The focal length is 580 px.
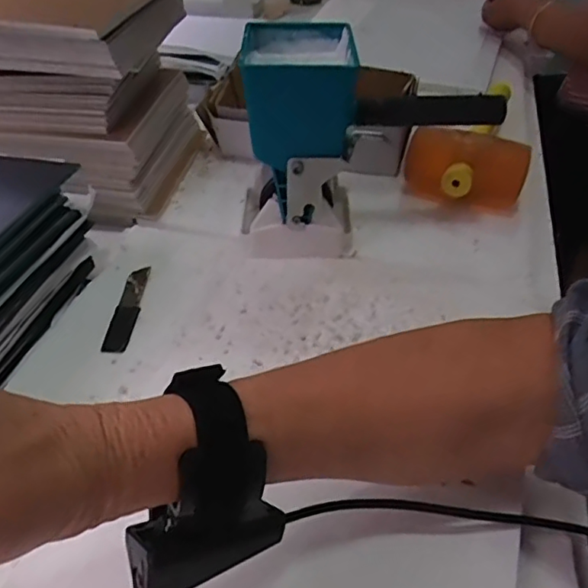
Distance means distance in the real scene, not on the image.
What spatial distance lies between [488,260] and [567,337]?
11.41 inches

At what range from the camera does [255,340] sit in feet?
1.51

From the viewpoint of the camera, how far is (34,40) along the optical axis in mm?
535

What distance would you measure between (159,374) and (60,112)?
1.054 ft

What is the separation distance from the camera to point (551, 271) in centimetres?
54.9

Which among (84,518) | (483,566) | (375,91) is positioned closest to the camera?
(84,518)

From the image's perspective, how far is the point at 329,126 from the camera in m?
0.47

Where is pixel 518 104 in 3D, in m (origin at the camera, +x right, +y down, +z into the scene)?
(0.317, -0.269, 0.818)

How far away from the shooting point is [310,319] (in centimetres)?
48.6

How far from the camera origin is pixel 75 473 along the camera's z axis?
7.64 inches

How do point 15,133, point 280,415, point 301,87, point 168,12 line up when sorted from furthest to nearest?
point 168,12 > point 15,133 > point 301,87 > point 280,415

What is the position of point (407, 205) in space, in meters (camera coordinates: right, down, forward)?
(0.124, -0.097, 0.632)

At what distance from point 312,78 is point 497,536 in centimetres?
33.8

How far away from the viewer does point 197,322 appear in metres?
0.48

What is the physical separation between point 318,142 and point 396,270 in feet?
0.47

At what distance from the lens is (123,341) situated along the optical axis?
46.5cm

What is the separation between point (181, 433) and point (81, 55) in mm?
439

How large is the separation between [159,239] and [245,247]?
93 mm

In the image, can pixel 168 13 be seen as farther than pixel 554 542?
Yes

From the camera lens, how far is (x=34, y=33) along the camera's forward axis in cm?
52.8

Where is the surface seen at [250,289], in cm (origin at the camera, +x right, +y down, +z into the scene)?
(-4.0, -0.4, 52.5)

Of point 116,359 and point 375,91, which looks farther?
point 375,91

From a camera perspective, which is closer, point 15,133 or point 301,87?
point 301,87
